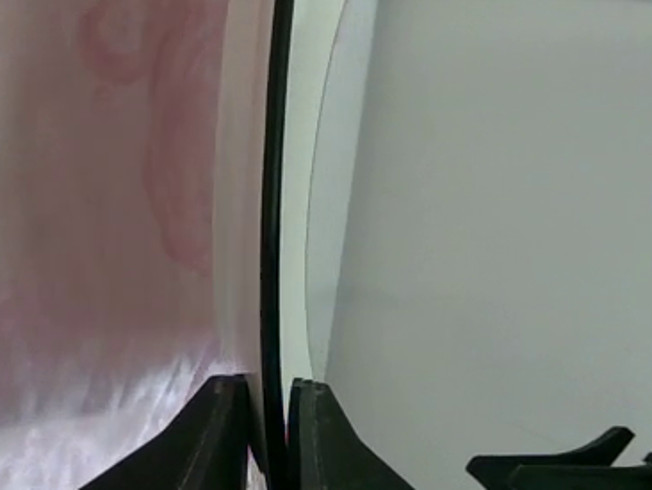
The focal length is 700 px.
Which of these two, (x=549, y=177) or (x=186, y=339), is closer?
(x=186, y=339)

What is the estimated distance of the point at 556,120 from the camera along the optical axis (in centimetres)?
79.0

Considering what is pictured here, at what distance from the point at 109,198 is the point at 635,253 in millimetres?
665

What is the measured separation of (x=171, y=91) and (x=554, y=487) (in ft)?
0.997

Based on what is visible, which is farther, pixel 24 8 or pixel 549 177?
pixel 549 177

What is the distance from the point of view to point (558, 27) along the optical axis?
79.7 cm

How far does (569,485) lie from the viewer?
398mm

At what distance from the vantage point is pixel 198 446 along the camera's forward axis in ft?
0.331

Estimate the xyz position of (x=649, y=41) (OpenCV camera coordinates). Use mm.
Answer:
(342, -213, 778)

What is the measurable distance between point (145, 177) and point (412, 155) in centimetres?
58.5

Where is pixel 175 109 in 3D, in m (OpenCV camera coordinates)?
(-0.060, -0.053, 0.282)

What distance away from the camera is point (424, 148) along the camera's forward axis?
2.673 ft

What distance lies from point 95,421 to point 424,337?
23.47 inches

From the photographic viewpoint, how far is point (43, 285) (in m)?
0.202

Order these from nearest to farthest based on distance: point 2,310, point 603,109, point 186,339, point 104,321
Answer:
point 2,310, point 104,321, point 186,339, point 603,109

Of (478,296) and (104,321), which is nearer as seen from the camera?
(104,321)

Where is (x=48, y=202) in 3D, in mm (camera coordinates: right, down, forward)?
(-81, -12, 203)

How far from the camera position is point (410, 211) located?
0.812 meters

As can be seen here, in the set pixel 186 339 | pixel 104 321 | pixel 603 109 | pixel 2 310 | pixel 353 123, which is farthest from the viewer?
pixel 603 109

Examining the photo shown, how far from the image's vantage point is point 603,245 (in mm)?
771

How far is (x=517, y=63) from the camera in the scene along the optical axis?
2.634 ft

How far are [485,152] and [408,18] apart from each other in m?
0.177

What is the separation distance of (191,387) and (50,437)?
0.115 metres
